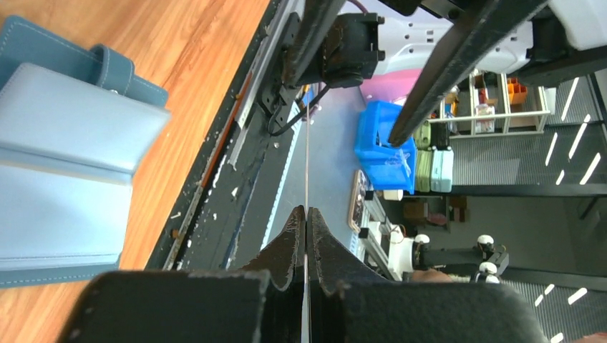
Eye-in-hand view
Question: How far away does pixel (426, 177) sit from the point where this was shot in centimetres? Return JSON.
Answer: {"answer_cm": 409.8}

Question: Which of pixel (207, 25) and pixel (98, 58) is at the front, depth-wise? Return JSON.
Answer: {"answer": "pixel (98, 58)"}

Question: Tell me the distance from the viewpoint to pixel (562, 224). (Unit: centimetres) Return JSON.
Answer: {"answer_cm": 414.9}

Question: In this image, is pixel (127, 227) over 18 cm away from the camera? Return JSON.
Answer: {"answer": true}

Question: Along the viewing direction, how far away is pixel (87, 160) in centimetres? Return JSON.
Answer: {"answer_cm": 21.6}

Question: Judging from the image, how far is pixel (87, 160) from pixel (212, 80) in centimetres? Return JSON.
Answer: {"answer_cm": 16.8}

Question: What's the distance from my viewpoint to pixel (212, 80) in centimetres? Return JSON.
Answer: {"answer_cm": 34.6}

